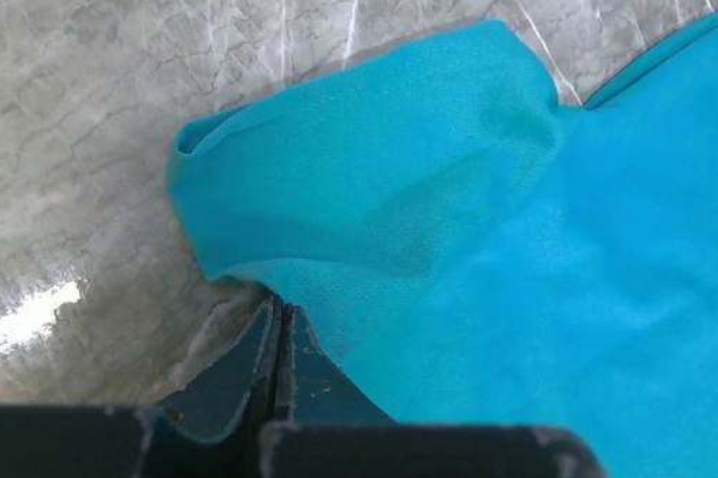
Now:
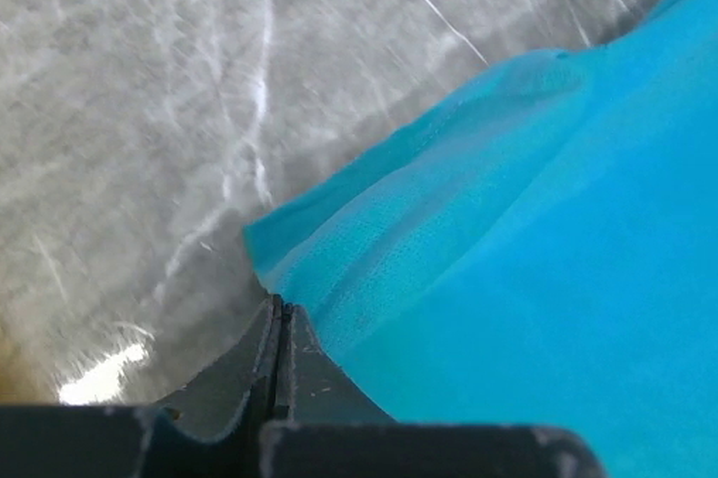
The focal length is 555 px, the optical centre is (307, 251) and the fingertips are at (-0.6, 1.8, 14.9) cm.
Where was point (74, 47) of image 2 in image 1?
[98, 36]
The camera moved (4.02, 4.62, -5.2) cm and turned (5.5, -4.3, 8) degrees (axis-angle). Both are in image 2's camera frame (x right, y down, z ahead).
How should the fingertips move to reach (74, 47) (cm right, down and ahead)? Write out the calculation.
In image 1: (98, 36)
Lens distortion: small
Corrected for the turn = (98, 36) rotated by (-5.5, 4.3, -8) degrees = (127, 126)
Parallax in y = 126 - 47 = 79 px
Pixels from centre = 126 - 251 = -125 px
Depth = (focal length * move down - pixels from centre * move ahead) / parallax = (555 * 4.62 - (-125) * (-5.2)) / 79 = (2564.1 - 650) / 79 = 1914.1 / 79 = 24.2 cm
Right of the camera ~ -10.3 cm
Down from the camera ~ -9.0 cm
From the fingertips = (right, down, depth) - fingertips = (-10.3, -9.0, 24.2) - (-0.6, 1.8, 14.9) = (-9.7, -10.8, 9.3) cm
Between the fingers? no
